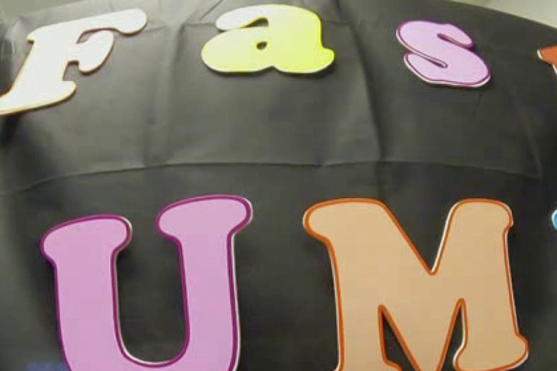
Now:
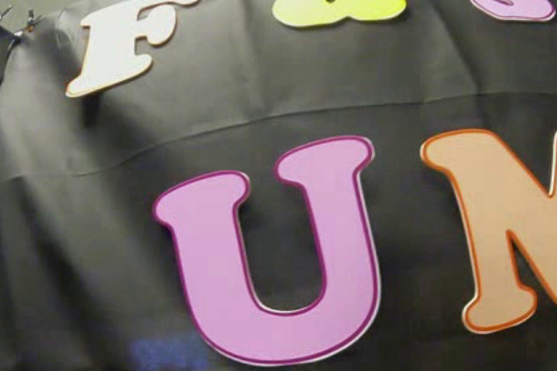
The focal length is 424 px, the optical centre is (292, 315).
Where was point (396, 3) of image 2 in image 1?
[325, 56]
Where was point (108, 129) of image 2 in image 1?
[18, 153]
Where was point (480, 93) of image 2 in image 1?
[382, 160]
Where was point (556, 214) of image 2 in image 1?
[435, 292]
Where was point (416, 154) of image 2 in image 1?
[299, 220]
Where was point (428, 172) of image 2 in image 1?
[308, 239]
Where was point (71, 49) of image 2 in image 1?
[10, 63]
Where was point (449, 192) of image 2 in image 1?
[326, 262]
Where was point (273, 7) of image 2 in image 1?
[203, 48]
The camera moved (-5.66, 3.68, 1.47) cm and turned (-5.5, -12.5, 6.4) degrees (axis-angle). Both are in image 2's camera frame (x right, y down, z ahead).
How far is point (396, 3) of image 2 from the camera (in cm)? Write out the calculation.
Same point in image 1: (325, 56)
Lens distortion: too large to triangulate
Depth ≈ 56.0 cm
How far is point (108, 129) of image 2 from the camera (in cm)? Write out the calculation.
Same point in image 1: (18, 153)
Lens distortion: too large to triangulate
Depth ≈ 62.6 cm
